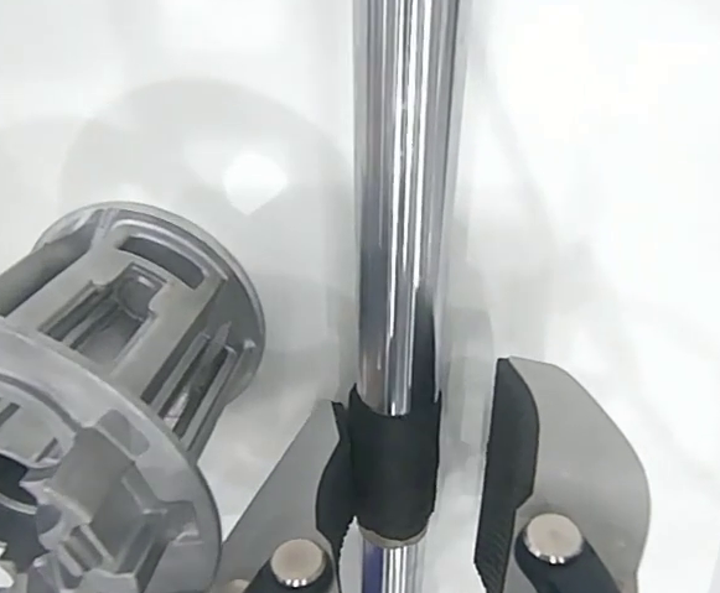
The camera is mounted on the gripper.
**Question:** Does the chrome rod at <405, 37> or pixel <322, 115> sit farther from the camera?
A: the chrome rod at <405, 37> B: pixel <322, 115>
**Answer:** B

**Question:** please estimate depth for pixel <449, 555>
A: 3.3 cm B: 14.7 cm C: 6.9 cm
**Answer:** B

**Question:** Need depth of pixel <351, 93> from the camera.
A: 28.6 cm B: 10.2 cm C: 17.1 cm D: 47.8 cm
**Answer:** B

**Question:** Work out how far pixel <393, 134> is from the camera's viewpoint.
A: 8.8 cm B: 19.2 cm C: 13.0 cm
**Answer:** A

**Question:** What depth would a depth sensor at the camera report for pixel <234, 302>?
A: 4.0 cm B: 6.9 cm C: 2.3 cm D: 11.9 cm
**Answer:** D

**Question:** For this image, determine the depth of pixel <73, 113>.
A: 11.0 cm B: 6.2 cm
**Answer:** A

